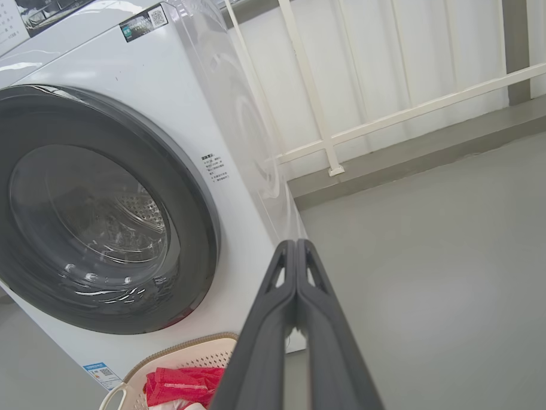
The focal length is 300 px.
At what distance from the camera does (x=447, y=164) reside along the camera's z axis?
1.237 meters

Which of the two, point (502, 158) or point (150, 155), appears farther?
point (502, 158)

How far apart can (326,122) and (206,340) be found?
102.7cm

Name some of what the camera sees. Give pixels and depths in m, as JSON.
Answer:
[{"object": "white washing machine", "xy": [161, 99], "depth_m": 0.455}, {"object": "cream basket", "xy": [184, 350], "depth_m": 0.654}, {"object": "white railing", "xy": [412, 105], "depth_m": 1.326}]

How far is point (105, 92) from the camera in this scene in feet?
1.501

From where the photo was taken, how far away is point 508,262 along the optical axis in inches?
26.64

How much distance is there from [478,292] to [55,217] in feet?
3.044

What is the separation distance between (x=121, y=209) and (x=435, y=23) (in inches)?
56.69

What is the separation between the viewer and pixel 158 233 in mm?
590

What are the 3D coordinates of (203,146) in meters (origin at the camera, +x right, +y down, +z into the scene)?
(-0.112, -0.093, 0.479)

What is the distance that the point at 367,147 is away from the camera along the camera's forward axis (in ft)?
4.958

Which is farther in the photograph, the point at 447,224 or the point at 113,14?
the point at 447,224

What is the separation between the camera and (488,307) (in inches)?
23.39

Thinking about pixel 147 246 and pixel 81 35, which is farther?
pixel 147 246

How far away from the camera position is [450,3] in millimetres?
1140

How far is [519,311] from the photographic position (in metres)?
0.557

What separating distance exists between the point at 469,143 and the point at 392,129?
1.202 feet

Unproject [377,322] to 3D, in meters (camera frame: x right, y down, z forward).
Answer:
(0.248, 0.280, 0.678)
